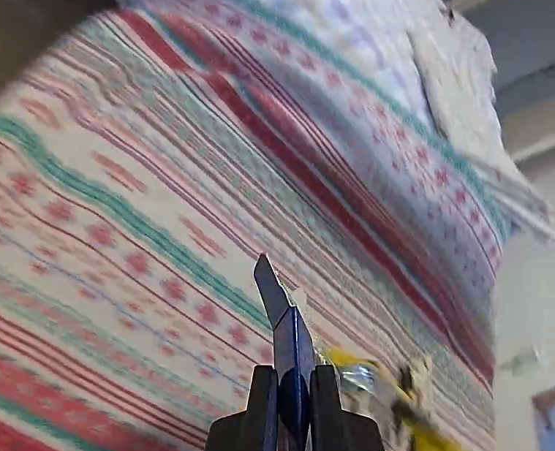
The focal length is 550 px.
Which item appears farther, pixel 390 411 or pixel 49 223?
pixel 390 411

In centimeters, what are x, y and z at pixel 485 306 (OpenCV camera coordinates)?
(28.1, 10.6, 57.5)

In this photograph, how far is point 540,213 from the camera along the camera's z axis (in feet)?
1.676

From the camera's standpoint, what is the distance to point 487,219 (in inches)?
18.52

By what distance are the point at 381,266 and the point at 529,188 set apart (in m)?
0.209

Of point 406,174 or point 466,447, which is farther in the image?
point 466,447

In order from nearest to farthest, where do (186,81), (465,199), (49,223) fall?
(49,223) < (186,81) < (465,199)

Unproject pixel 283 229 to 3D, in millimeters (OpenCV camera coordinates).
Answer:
(5, 3, 402)

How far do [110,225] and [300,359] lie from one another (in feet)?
0.651

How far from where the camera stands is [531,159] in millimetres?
2245

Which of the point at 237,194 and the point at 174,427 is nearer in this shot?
the point at 174,427

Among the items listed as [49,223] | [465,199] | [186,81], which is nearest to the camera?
[49,223]

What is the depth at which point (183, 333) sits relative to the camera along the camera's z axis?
0.916 feet

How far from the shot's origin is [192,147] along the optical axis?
1.144ft

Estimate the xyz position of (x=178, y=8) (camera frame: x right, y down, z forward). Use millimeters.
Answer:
(-98, -217, 418)

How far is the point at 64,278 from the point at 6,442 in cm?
9.4

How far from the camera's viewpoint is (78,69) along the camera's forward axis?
30.0 centimetres

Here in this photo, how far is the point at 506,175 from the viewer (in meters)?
0.478

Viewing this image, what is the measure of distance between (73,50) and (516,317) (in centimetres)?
151.5

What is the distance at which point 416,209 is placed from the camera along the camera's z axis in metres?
0.458

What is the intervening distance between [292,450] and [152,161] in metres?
0.256

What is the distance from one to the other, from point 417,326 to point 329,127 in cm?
27.6

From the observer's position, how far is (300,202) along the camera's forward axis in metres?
0.437
